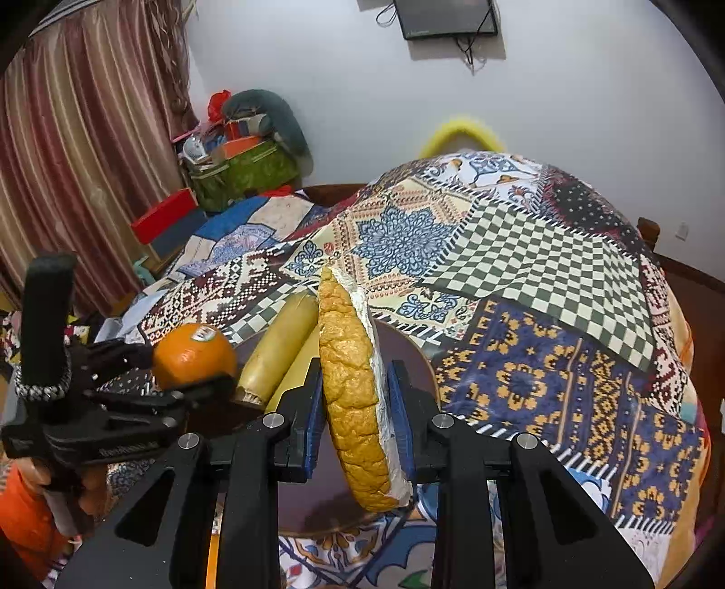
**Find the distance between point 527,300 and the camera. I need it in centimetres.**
Looks like 21.5 centimetres.

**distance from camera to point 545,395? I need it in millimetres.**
It's about 159 millimetres away.

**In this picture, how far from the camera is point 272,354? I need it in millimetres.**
Roughly 205 millimetres.

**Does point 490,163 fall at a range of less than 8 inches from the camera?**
no

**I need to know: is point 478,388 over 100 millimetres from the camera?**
yes

